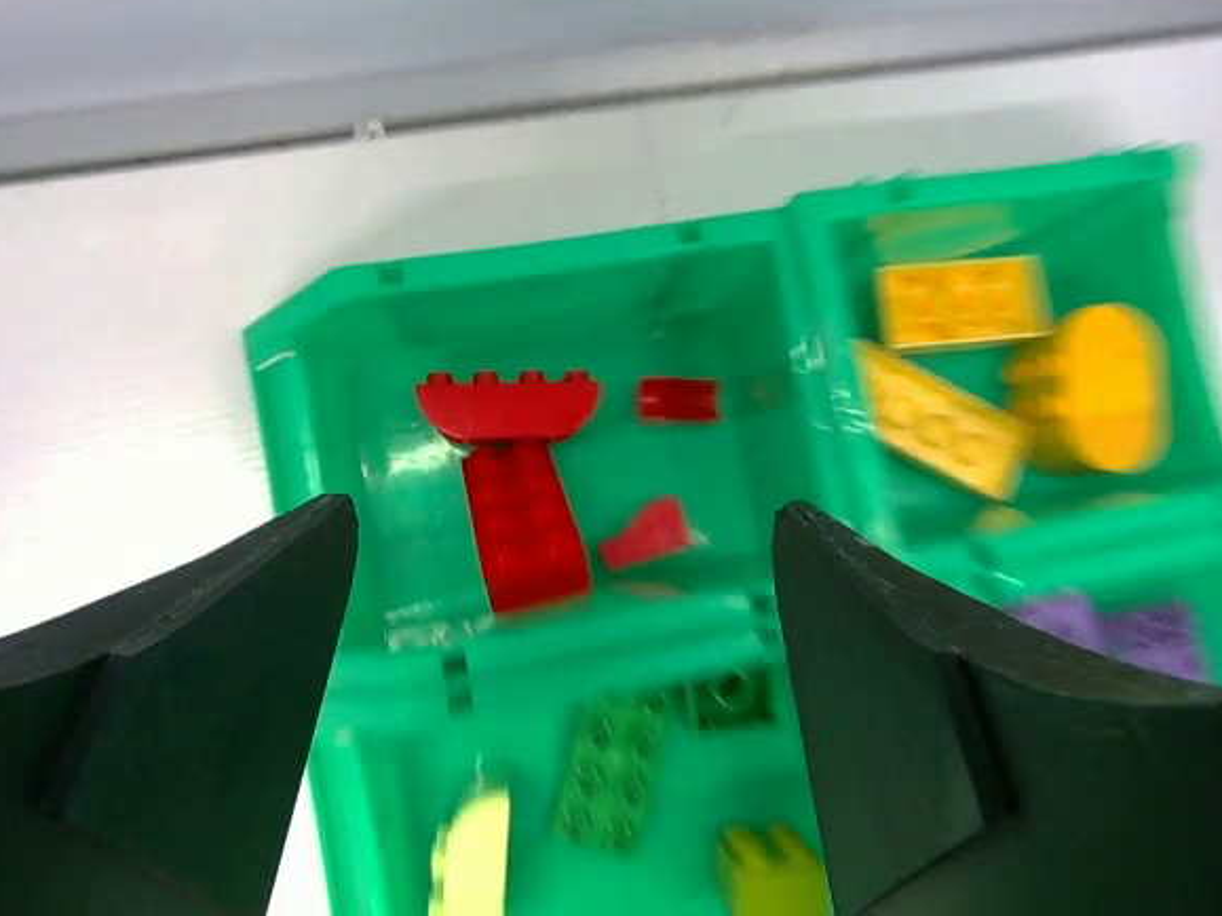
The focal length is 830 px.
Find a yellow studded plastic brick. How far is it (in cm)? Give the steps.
Pixel: (927, 418)
Edges: (914, 458), (952, 387)
Span in the image = √((952 - 914)² + (458 - 387)²) = 81 px
Real span ≈ 3.2 cm
Depth = focal length · real span / span in the image = 830 · 3.2 / 81 = 32.8 cm
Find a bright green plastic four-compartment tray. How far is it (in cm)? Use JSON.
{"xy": [754, 302], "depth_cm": 27.4}
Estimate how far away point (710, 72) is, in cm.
35.1
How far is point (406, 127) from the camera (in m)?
0.332
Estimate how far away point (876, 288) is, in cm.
31.5
